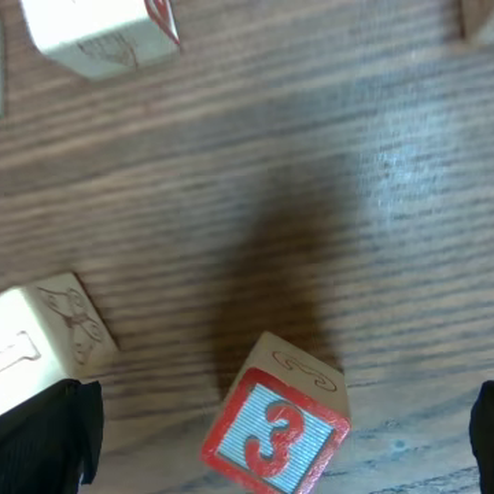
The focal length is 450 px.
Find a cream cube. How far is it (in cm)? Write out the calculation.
Pixel: (104, 36)
Edge pixels: (33, 39), (177, 39)
Apparent size = 177 - 33 = 144 px
Actual size ~ 3.7 cm
Distance = focal length * actual size / apparent size = 450 * 3.7 / 144 = 11.6 cm
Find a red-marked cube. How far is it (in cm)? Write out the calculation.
Pixel: (281, 427)
Edge pixels: (229, 392), (333, 453)
Apparent size = sqrt((333 - 229)**2 + (453 - 392)**2) = 121 px
Actual size ~ 2.9 cm
Distance = focal length * actual size / apparent size = 450 * 2.9 / 121 = 10.8 cm
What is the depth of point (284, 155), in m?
0.135
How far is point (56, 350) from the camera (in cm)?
11.7
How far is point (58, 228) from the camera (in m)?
0.146
